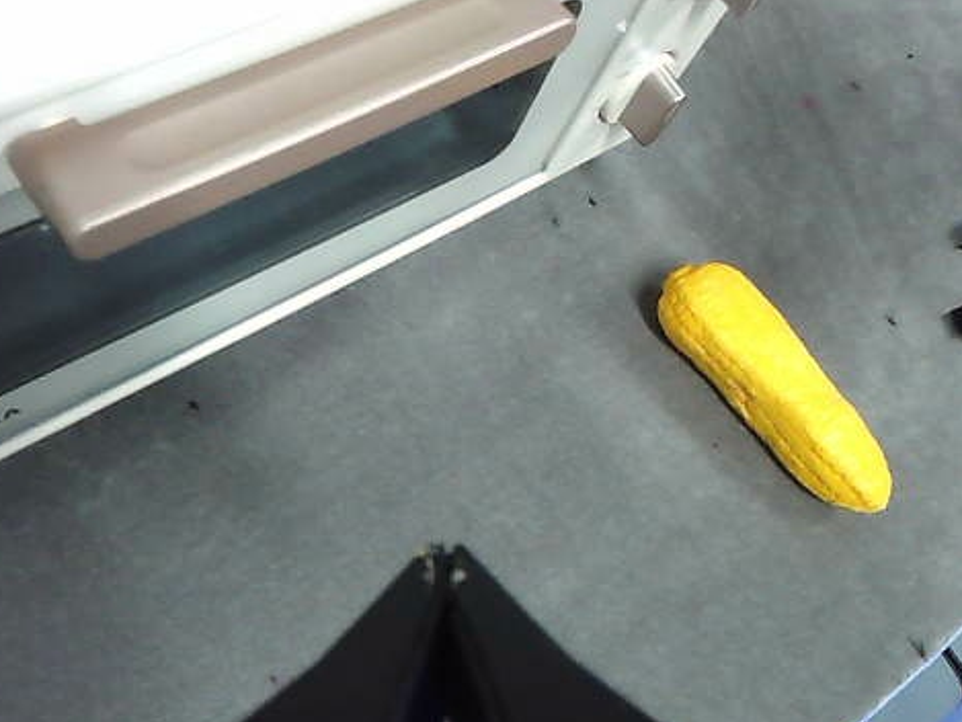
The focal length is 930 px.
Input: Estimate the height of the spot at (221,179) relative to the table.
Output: about 19.0 cm
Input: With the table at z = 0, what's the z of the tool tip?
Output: about 23.8 cm
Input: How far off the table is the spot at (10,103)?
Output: about 19.9 cm
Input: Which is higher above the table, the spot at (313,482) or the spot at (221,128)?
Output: the spot at (221,128)
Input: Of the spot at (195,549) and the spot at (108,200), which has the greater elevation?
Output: the spot at (108,200)
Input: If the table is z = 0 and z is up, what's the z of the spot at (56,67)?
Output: about 20.2 cm
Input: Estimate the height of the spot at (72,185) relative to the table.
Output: about 19.1 cm
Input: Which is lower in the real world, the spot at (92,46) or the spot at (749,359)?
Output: the spot at (749,359)
